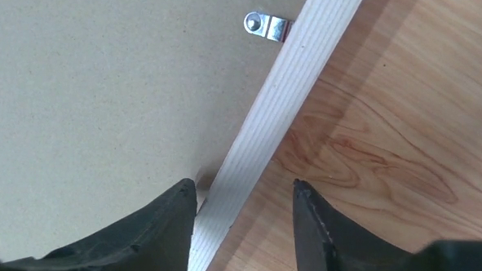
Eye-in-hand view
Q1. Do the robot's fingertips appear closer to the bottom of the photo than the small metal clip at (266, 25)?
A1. Yes

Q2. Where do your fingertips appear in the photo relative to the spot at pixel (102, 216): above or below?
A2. Above

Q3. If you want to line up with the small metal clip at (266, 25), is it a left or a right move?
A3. Right

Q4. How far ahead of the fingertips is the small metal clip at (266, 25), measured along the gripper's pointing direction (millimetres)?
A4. 37 millimeters

